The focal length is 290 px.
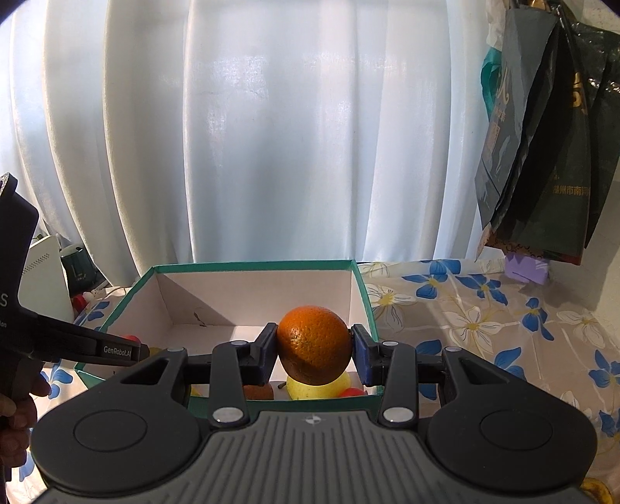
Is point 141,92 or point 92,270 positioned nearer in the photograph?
point 141,92

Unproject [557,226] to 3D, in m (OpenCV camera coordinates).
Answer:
(0.307, -0.044, 0.265)

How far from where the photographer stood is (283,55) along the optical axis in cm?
38.4

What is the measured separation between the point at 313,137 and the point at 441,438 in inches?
19.09

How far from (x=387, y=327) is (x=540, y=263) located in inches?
10.16

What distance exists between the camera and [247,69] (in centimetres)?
38.6

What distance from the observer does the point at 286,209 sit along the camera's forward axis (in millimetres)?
524

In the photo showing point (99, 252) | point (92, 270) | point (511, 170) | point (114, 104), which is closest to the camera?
point (511, 170)

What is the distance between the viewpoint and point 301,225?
0.55 m

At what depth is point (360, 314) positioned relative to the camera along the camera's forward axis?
31.3 cm

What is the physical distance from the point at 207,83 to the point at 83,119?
0.27 meters

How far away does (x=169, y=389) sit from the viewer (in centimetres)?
6.2

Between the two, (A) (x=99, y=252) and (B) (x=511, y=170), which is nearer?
(B) (x=511, y=170)

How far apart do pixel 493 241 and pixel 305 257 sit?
1.165 feet

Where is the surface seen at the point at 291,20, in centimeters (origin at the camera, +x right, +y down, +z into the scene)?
(-3.5, -39.3, 35.0)

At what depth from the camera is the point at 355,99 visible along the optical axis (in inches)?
16.96

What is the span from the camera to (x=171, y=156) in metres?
0.45

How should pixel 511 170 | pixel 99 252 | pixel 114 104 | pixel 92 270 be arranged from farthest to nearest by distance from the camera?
pixel 92 270 → pixel 99 252 → pixel 114 104 → pixel 511 170

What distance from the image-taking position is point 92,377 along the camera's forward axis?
0.19m

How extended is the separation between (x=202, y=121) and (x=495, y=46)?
19.63 inches

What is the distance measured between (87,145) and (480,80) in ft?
2.38

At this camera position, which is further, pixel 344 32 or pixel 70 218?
pixel 70 218

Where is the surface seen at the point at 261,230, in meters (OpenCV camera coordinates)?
(-0.097, -0.057, 0.537)
